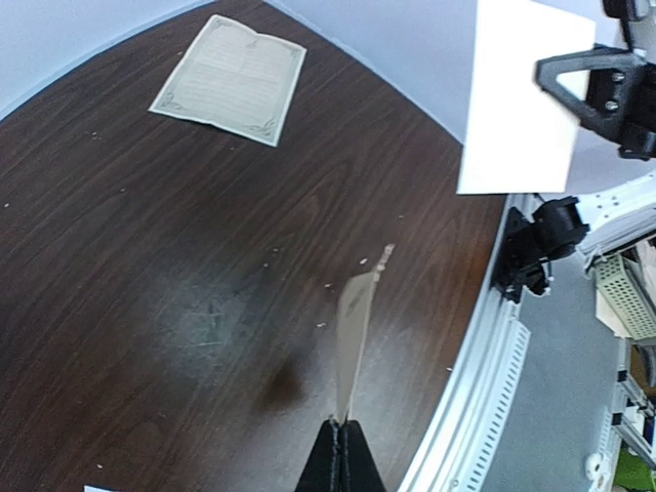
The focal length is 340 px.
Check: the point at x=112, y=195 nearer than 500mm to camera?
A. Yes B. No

A.

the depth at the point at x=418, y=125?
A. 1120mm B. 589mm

B.

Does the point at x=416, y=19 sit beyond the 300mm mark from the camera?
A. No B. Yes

B.

